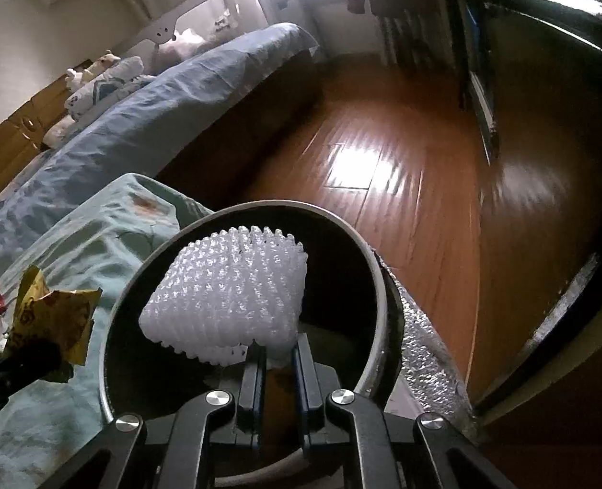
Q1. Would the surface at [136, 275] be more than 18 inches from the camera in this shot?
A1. no

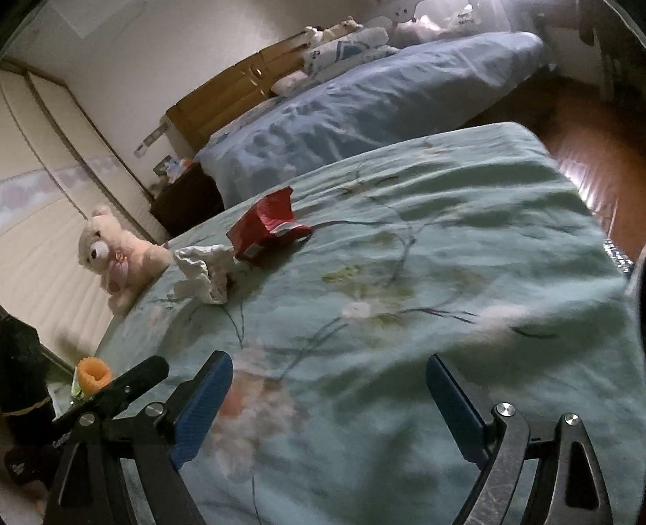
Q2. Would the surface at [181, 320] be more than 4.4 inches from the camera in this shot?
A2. yes

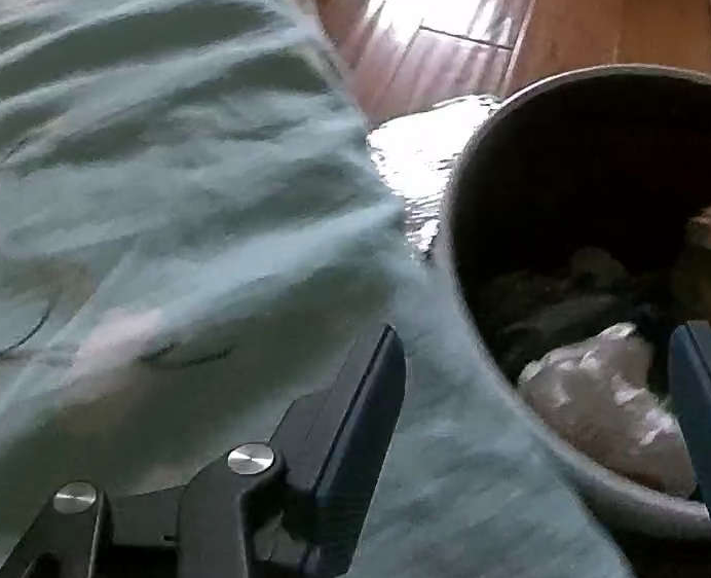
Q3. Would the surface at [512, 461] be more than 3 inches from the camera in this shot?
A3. yes

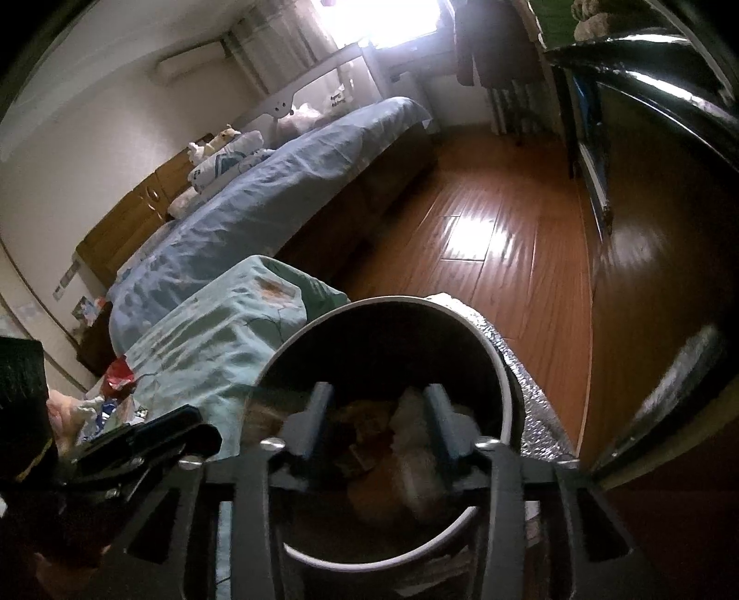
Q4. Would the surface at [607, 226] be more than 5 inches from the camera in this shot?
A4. yes

